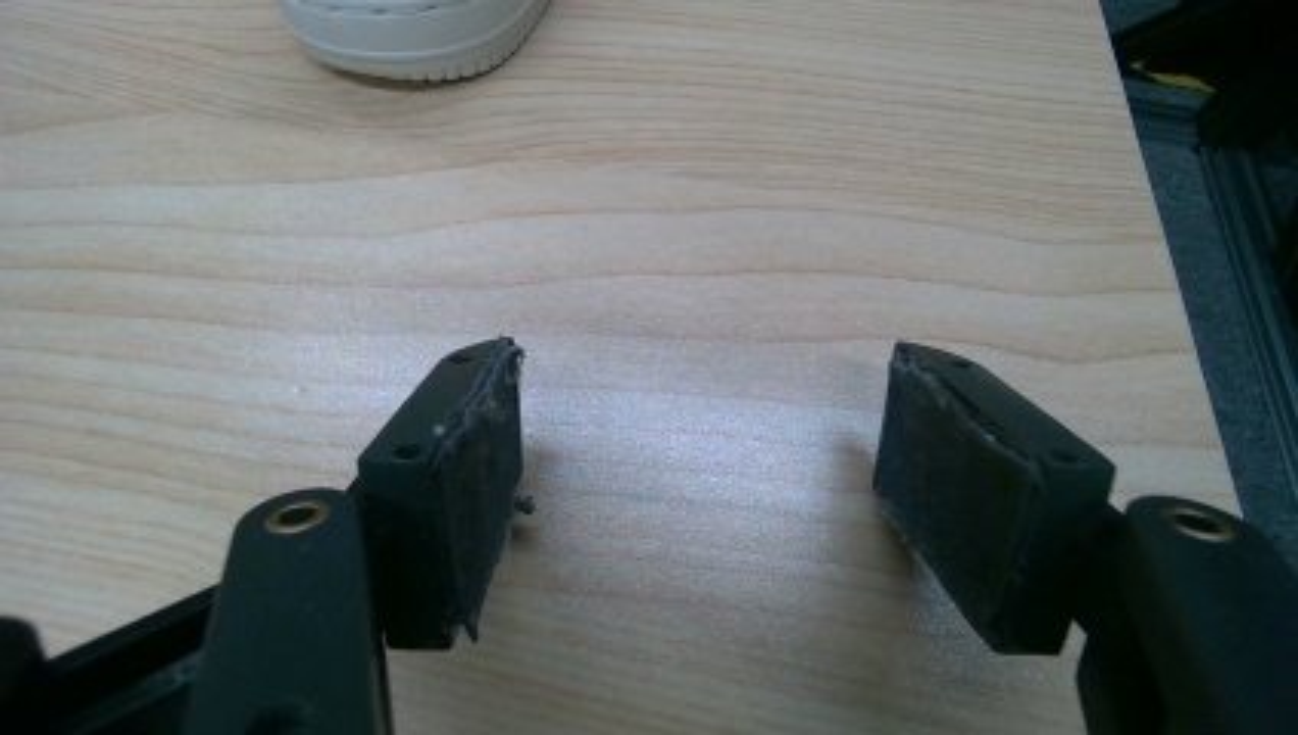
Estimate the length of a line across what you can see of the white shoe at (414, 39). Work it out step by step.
True size ≈ 4.8 cm
Endpoints: (301, 39), (525, 39)
Size in the image = 525 - 301 = 224 px
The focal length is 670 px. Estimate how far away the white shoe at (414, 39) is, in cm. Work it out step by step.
Distance from the camera = focal length · true size / size in the image = 670 · 4.8 / 224 = 14.4 cm
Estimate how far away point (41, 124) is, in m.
0.145
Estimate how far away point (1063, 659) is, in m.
0.091
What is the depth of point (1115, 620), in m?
0.060
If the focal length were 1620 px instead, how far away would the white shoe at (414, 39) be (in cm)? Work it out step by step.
Distance from the camera = focal length · true size / size in the image = 1620 · 4.8 / 224 = 34.7 cm
